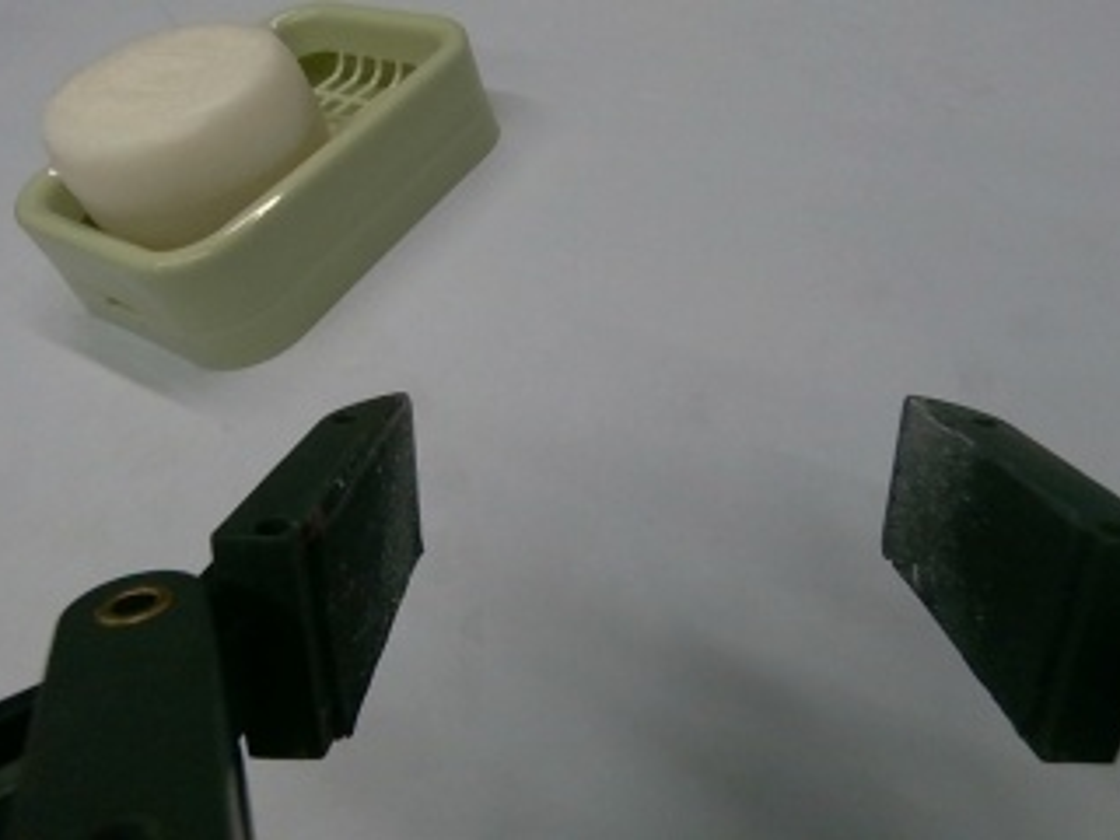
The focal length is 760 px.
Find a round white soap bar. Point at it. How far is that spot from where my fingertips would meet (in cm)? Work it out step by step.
Where the fingertips would meet: pixel (650, 463), depth ≈ 11.2 cm
Round white soap bar: pixel (187, 120), depth ≈ 17.6 cm
Ahead = object depth - fingertip depth = 17.6 - 11.2 = 6.4 cm
Right of the fingertips ≈ -10.3 cm
Down from the fingertips ≈ -7.6 cm
Total distance = √(ahead² + right² + down²) = √(6.4² + (-10.3)² + (-7.6)²) = 14.3 cm
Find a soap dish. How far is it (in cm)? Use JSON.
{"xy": [229, 295], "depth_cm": 18.1}
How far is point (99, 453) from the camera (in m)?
0.19
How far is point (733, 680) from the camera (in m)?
0.13
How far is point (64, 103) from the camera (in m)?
0.19
